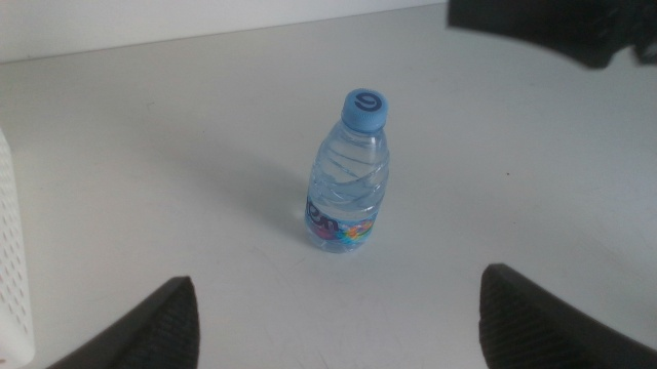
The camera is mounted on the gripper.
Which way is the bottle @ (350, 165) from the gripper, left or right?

I'd say right.

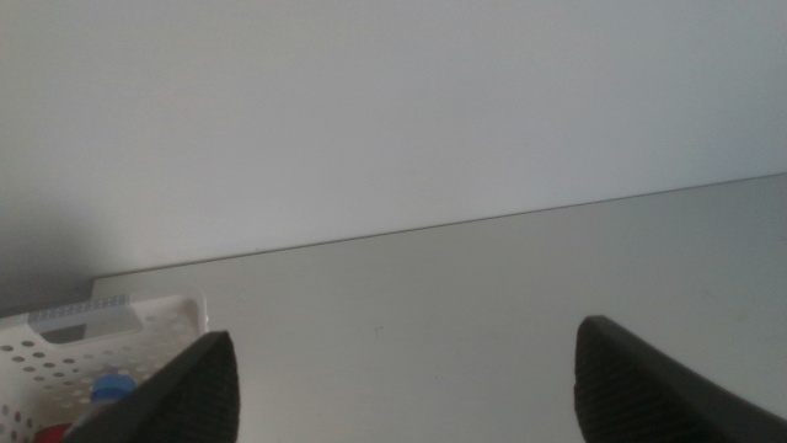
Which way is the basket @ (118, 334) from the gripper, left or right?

I'd say left.

